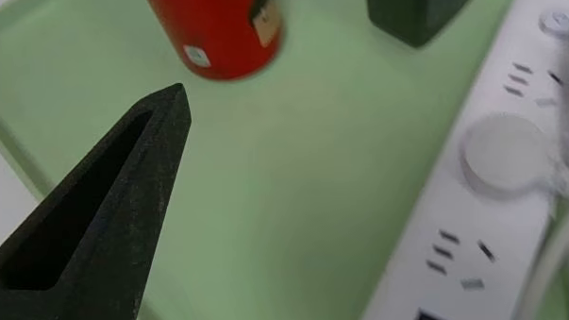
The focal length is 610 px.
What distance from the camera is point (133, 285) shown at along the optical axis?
0.315 feet

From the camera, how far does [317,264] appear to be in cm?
26.2

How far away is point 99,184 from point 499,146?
165 mm

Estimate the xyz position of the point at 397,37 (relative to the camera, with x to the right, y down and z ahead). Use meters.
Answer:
(0.058, -0.063, 0.306)

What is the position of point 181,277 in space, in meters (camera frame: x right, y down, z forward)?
(-0.042, 0.050, 0.272)

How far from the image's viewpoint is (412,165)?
0.276 meters

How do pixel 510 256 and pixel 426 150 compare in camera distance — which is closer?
pixel 510 256

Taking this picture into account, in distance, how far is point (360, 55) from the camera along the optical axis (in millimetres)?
311

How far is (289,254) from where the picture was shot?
267 mm

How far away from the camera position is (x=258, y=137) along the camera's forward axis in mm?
298

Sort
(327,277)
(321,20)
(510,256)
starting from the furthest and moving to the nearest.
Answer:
(321,20) > (327,277) > (510,256)

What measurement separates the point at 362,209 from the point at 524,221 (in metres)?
0.074

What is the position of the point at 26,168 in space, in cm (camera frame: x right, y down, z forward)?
(-12.1, 0.4, 31.2)

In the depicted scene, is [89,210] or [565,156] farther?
[565,156]

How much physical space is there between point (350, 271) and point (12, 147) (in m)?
0.179

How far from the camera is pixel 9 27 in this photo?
36.0 cm

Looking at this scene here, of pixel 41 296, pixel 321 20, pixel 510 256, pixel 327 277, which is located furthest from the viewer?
pixel 321 20

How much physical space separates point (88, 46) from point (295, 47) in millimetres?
114

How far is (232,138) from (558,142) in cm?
15.0

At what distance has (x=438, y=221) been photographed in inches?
9.00

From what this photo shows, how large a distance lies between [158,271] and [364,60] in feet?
0.459

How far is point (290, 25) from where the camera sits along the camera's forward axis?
32.8 cm

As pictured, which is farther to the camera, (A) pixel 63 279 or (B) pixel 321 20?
(B) pixel 321 20
